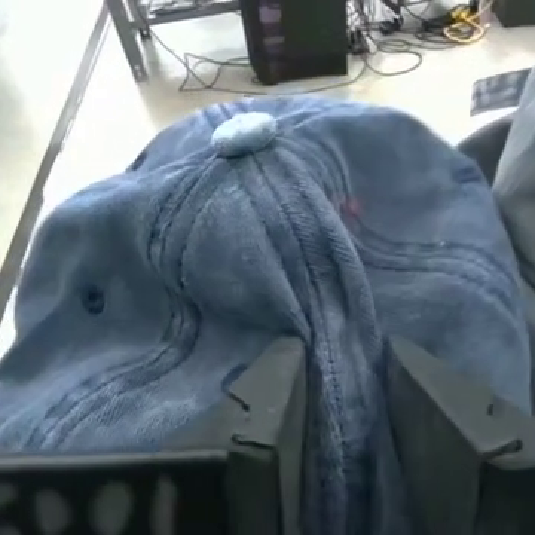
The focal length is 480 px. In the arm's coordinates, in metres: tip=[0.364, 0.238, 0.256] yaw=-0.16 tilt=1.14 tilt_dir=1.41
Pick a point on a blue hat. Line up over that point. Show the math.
Blue hat: pixel (259, 283)
Spot straight below the gripper: (351, 356)
Offset right in the picture ≈ -0.021 m
Offset up in the picture ≈ 0.011 m
Picture right, in the arm's axes = (cos(yaw), sin(yaw)) = (cos(-0.16), sin(-0.16)) = (0.987, -0.159)
Picture up, in the arm's axes = (-sin(yaw), cos(yaw)) = (0.159, 0.987)
Move = offset right × picture right + offset up × picture up = -0.021 × (0.987, -0.159) + 0.011 × (0.159, 0.987) = (-0.019, 0.014) m
Goal = tip + move = (0.364, 0.238) + (-0.019, 0.014) = (0.345, 0.252) m
Distance to move = √((-0.019)² + 0.014²) = 0.024 m
Lined up to begin with (within 0.02 m)? 0.024 ≥ 0.02, so no
